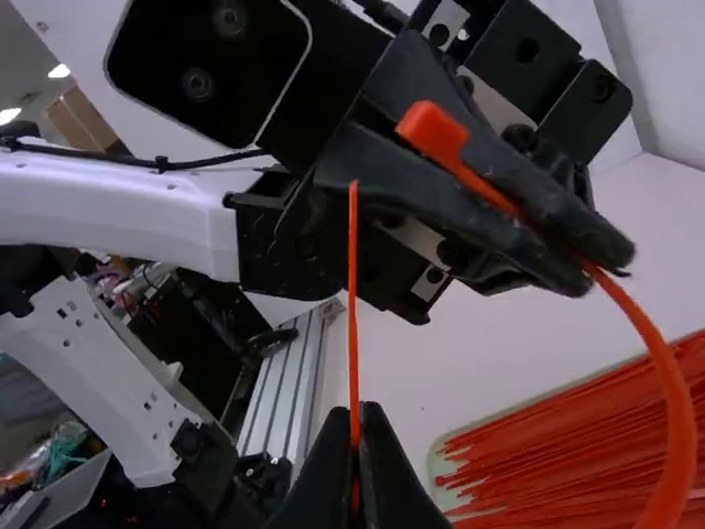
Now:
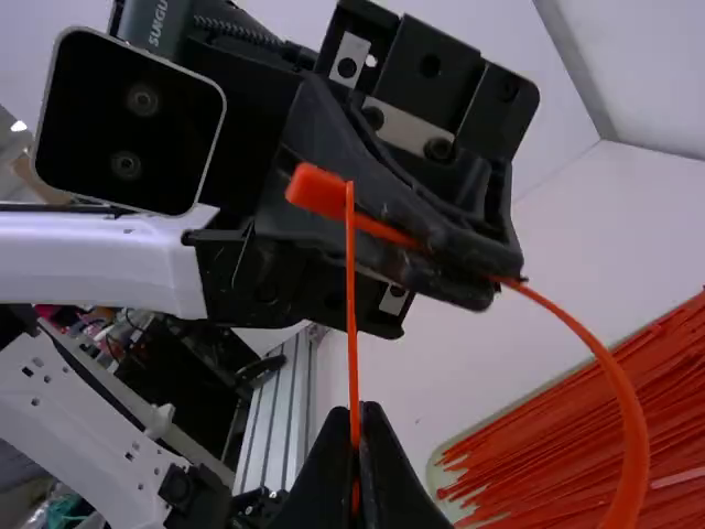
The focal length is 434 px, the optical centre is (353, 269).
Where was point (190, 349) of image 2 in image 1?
[200, 313]
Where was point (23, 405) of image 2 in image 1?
[56, 344]
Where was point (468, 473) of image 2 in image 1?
[469, 465]
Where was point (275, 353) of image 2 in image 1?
[288, 326]
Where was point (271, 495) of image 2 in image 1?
[273, 461]
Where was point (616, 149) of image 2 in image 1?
[658, 163]
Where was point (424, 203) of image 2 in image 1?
moved
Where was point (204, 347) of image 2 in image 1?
[214, 312]
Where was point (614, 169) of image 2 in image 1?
[651, 184]
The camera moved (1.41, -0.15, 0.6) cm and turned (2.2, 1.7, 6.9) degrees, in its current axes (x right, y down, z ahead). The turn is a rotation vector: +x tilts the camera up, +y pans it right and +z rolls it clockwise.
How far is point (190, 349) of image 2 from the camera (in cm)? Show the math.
Match in image 1: (200, 313)
Lens distortion: small
With the camera's turn undone = (200, 313) rotated by (-2.2, -1.7, -6.9) degrees = (192, 350)
Shift in x = 192 - 190 = 2 px, too small to triangulate
Depth ≈ 210.5 cm
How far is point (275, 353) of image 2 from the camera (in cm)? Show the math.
Match in image 1: (288, 326)
Lens distortion: small
With the camera's turn undone = (288, 326) rotated by (-2.2, -1.7, -6.9) degrees = (283, 352)
Shift in x = 283 - 275 = 8 px, too small to triangulate
Depth ≈ 86.7 cm
